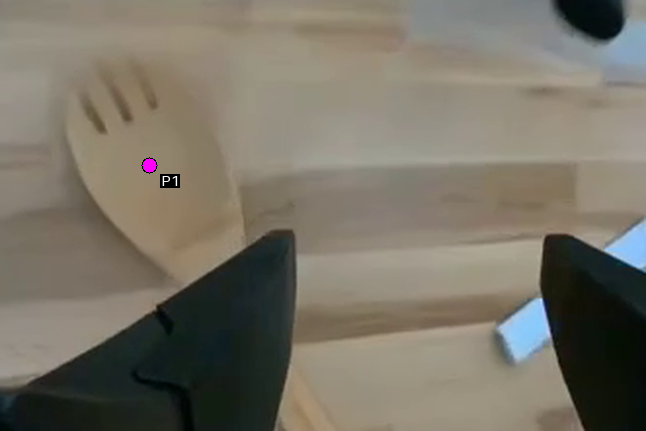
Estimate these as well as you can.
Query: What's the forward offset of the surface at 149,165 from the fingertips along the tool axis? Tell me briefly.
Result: 0.169 m from the fingertips.
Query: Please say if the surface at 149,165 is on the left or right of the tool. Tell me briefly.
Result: Left for the surface at 149,165.
